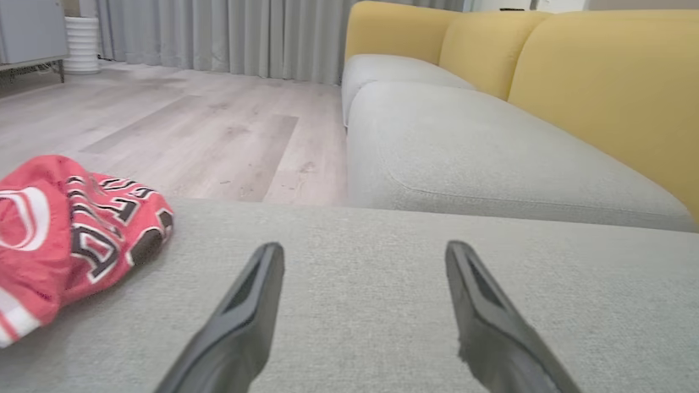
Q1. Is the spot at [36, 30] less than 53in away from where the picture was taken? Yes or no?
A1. No.

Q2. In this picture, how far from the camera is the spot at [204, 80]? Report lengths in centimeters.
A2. Roughly 313.3cm from the viewpoint.

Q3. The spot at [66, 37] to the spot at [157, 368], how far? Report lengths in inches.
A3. They're about 117.1in apart.

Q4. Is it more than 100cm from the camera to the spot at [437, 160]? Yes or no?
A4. No.

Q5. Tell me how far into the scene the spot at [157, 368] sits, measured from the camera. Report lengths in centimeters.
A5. I'd say 21.5cm.

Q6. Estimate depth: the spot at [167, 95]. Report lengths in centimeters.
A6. It's roughly 252.7cm from the lens.

